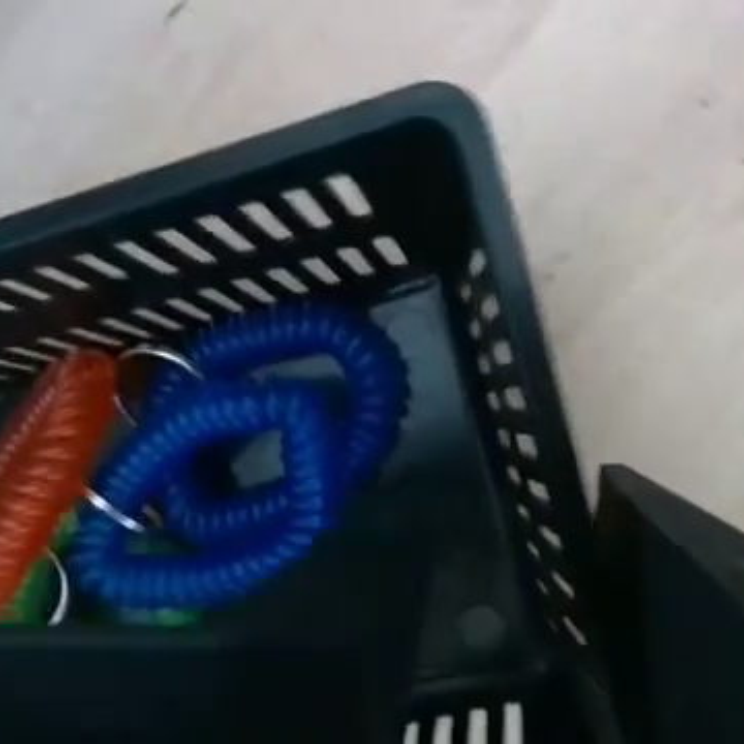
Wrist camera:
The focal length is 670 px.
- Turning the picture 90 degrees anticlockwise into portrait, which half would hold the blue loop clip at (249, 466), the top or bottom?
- Bottom.
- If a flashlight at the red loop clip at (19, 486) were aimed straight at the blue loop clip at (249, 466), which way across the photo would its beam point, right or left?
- Right.
